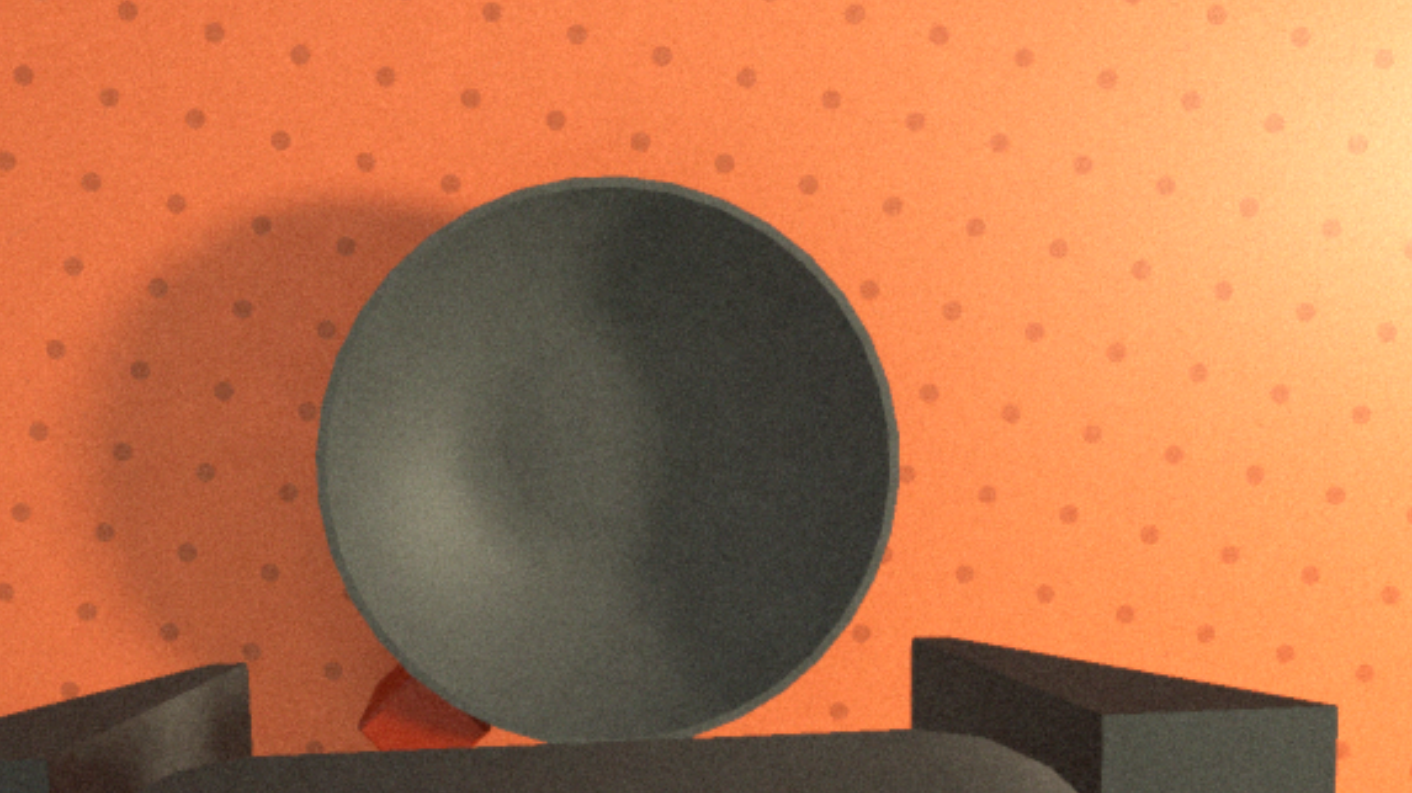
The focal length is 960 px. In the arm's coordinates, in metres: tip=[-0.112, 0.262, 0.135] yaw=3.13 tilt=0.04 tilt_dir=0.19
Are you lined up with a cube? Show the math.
Cube: pixel (415, 717)
Going straight down, the gripper lands at: (598, 402)
Gap right in the image ~ -0.059 m
Gap up in the image ~ -0.093 m
Image right, in the arm's axes = (cos(yaw), sin(yaw)) = (cos(3.13), sin(3.13)) = (-1.000, 0.012)
Image up, in the arm's axes = (-sin(yaw), cos(yaw)) = (-0.012, -1.000)
Move = gap right * image right + gap up * image up = -0.059 * (-1.000, 0.012) + (-0.093) * (-0.012, -1.000) = (0.060, 0.092) m
New position = tip + move = (-0.112, 0.262) + (0.060, 0.092) = (-0.052, 0.354) m
Length of the move = sqrt(0.060**2 + 0.092**2) = 0.110 m
Lined up (within 0.02 m)? 0.110 >= 0.02, so no
